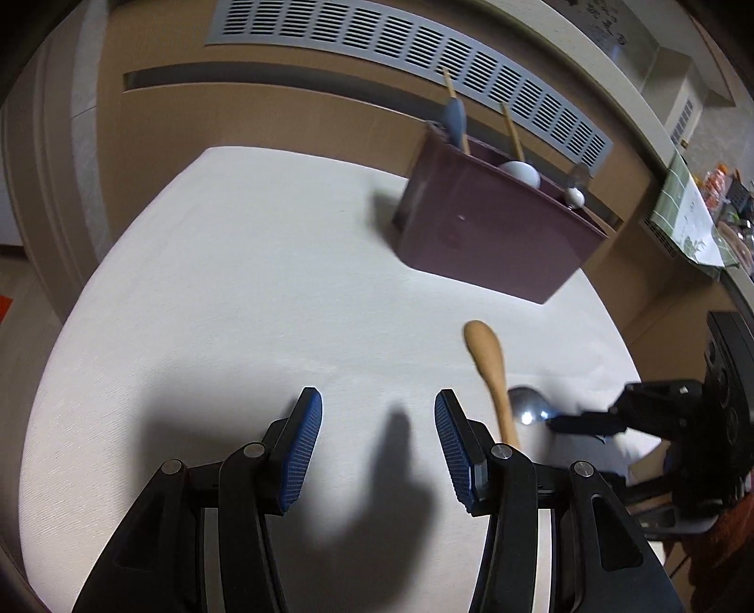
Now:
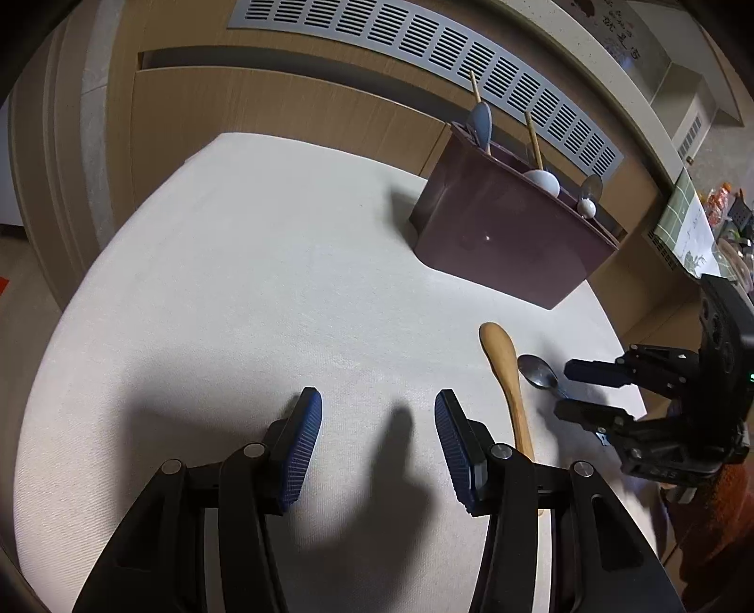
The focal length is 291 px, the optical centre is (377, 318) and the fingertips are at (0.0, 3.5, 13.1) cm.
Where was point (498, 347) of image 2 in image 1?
[482, 345]
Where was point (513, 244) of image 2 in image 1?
[496, 238]
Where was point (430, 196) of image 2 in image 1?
[410, 196]
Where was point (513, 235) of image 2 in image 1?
[495, 229]
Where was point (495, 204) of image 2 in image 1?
[472, 199]
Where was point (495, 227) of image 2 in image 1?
[475, 222]
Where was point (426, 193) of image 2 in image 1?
[407, 193]
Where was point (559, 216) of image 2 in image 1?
[541, 208]
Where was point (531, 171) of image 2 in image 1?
[507, 163]
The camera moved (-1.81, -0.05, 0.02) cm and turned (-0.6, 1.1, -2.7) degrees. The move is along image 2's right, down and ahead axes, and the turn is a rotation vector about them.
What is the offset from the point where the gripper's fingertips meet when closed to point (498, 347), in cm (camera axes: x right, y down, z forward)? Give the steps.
Match in image 1: (482, 345)
Lens distortion: too large to triangulate
Depth ≈ 20.3 cm
Right of the camera ≈ 9.0 cm
Down from the camera ≈ 2.1 cm
Offset = (right, down, depth) - fingertips = (9.0, 2.1, 20.3) - (0.0, 3.5, 13.1) = (9.0, -1.4, 7.2) cm
Between the fingers? no
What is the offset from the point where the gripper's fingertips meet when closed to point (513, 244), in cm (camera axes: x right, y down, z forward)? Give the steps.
Match in image 1: (496, 238)
Lens distortion: too large to triangulate
Depth ≈ 21.1 cm
Right of the camera ≈ 11.0 cm
Down from the camera ≈ -6.1 cm
Offset = (right, down, depth) - fingertips = (11.0, -6.1, 21.1) - (0.0, 3.5, 13.1) = (11.0, -9.6, 8.0) cm
Between the fingers? no
